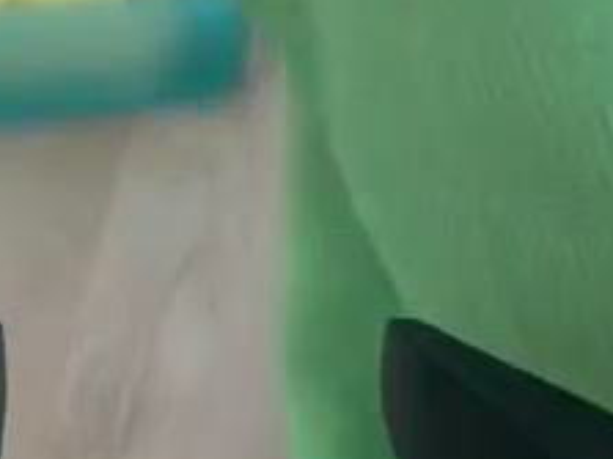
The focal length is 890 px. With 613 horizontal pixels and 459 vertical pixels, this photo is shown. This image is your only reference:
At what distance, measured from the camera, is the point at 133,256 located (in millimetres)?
307

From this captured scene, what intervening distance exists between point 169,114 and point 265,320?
10.0 cm

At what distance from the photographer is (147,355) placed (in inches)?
11.23

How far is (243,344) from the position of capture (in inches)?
11.14

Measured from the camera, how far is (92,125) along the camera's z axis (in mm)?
345

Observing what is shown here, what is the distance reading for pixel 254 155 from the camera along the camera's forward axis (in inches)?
12.77

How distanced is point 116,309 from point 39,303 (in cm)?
3.0

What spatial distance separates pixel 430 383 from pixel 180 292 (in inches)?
8.14

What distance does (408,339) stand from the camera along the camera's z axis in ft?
0.34

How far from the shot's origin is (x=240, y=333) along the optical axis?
28.5cm

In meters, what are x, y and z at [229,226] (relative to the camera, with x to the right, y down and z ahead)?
(-0.027, -0.001, 0.309)

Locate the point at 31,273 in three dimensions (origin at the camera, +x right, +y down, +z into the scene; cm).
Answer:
(-9.9, 1.6, 31.1)

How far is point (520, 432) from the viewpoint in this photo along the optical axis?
0.08 m

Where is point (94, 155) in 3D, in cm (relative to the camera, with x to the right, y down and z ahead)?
(-8.2, -2.9, 33.7)

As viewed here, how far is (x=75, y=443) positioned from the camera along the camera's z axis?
0.27 metres
